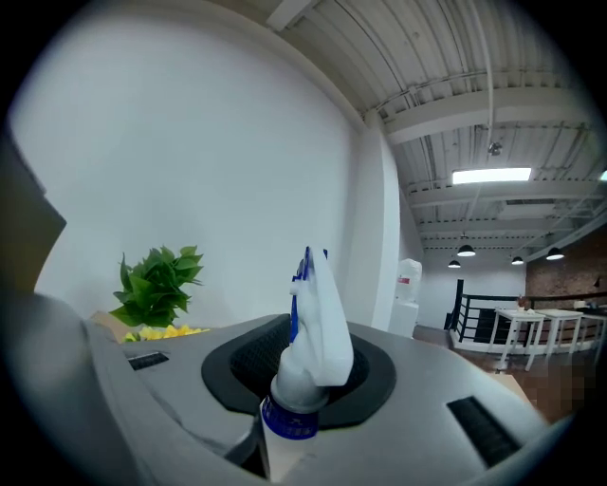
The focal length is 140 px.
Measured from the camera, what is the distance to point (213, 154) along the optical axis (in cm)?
46.6

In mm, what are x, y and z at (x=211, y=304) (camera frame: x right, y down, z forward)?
(-351, 239, 461)

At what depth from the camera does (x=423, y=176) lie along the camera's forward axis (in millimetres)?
1873

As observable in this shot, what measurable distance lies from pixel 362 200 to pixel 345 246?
1.306 ft

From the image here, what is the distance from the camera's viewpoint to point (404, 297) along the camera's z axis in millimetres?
1185

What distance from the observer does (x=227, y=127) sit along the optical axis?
0.488 meters

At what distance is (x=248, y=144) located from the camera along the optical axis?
1.836ft

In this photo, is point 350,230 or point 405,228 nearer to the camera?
point 350,230

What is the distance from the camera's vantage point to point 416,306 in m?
1.053

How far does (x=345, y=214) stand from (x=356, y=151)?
0.701m

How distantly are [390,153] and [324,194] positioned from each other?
1051 millimetres

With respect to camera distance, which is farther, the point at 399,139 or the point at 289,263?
the point at 399,139

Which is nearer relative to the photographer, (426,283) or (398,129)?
(398,129)

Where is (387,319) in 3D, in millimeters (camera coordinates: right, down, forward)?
(693, 651, 1008)

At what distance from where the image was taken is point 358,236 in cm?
101.9

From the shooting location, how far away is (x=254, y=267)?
0.584 meters

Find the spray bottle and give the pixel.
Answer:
[318,323]

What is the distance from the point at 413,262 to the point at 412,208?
201.3cm
